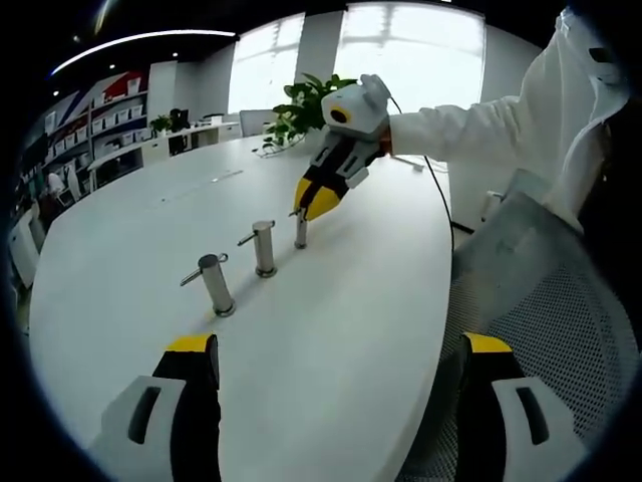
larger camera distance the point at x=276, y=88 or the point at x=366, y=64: the point at x=276, y=88
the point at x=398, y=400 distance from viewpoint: 141 mm
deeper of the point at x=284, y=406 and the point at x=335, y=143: the point at x=335, y=143
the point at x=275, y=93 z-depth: 2644 mm
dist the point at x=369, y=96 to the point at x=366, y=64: 2635 mm
